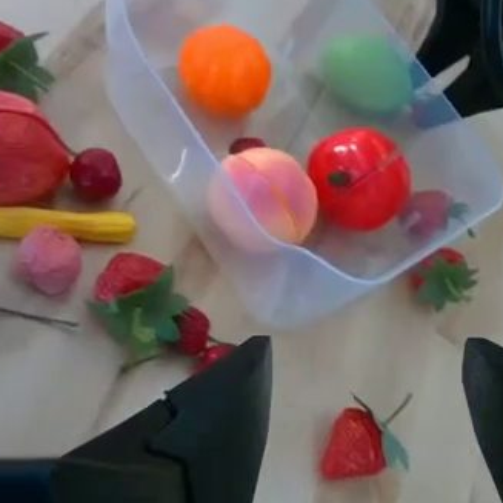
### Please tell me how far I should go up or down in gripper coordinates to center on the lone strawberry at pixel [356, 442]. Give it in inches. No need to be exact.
4 in down.

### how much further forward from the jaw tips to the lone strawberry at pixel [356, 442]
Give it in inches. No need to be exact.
3 in.

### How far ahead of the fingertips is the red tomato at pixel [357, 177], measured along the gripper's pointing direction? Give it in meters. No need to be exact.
0.17 m.

